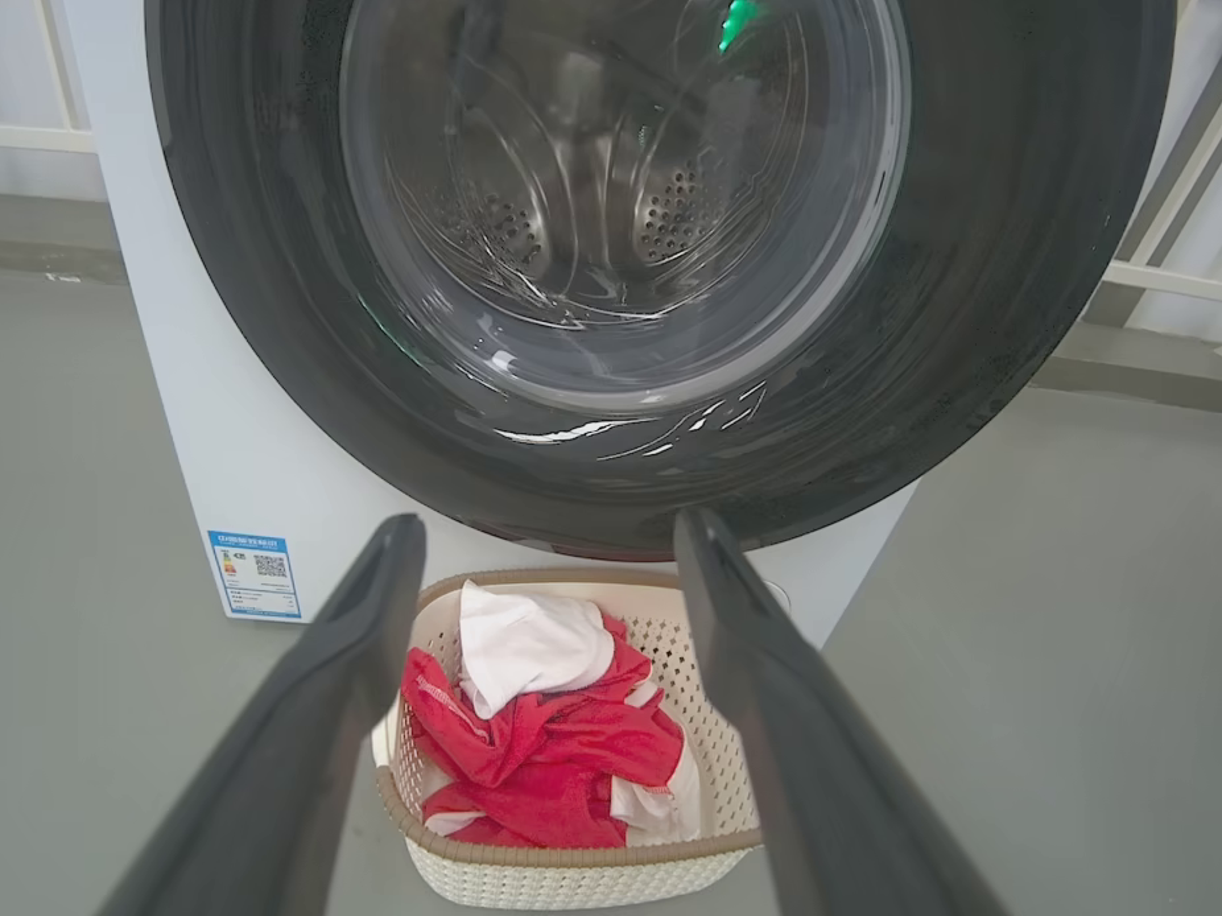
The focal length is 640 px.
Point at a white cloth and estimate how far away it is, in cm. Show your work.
Position in the image: (533, 636)
Endpoints: (462, 650), (612, 650)
Span in the image = 612 - 462 = 150 px
True span ≈ 12.2 cm
Depth = focal length · true span / span in the image = 640 · 12.2 / 150 = 52.1 cm
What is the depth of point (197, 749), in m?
0.518
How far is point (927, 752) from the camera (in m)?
0.642
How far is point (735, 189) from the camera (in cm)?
42.8
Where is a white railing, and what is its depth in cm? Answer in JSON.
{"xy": [5, 132], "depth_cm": 102.0}
